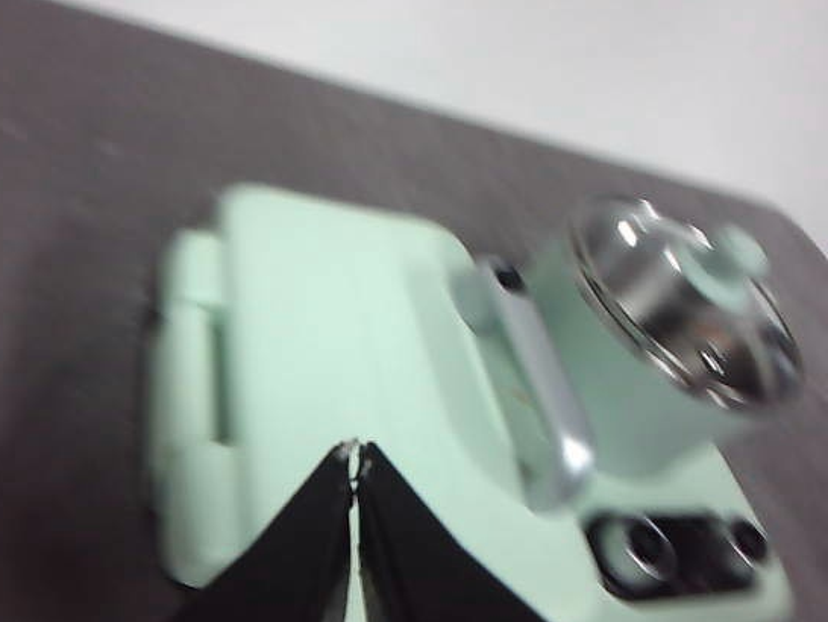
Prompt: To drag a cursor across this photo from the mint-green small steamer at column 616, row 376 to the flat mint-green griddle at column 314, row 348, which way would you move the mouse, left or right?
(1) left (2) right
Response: 1

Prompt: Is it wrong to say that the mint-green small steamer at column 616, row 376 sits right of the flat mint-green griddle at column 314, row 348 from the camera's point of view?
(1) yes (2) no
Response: 2

